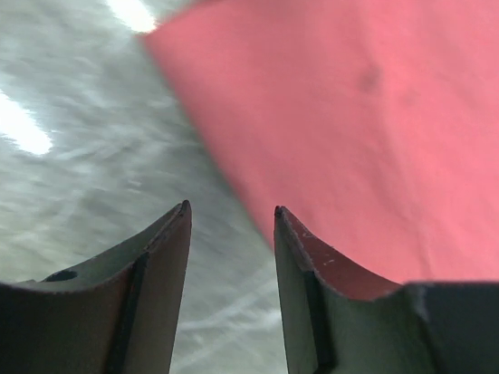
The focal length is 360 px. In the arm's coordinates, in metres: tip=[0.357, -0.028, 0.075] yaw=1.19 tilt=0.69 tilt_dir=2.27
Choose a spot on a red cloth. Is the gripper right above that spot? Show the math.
Red cloth: at (357, 86)
Where the gripper would land: (197, 173)
Offset right in the image ≈ 0.101 m
Offset up in the image ≈ 0.048 m
Image right, in the arm's axes = (cos(yaw), sin(yaw)) = (cos(1.19), sin(1.19)) = (0.372, 0.928)
Image up, in the arm's axes = (-sin(yaw), cos(yaw)) = (-0.928, 0.372)
Move = offset right · image right + offset up · image up = 0.101 · (0.372, 0.928) + 0.048 · (-0.928, 0.372) = (-0.007, 0.112) m
New position = tip + move = (0.357, -0.028) + (-0.007, 0.112) = (0.350, 0.084) m
Distance to move = √((-0.007)² + 0.112²) = 0.112 m
Lined up (within 0.02 m)? 0.112 ≥ 0.02, so no
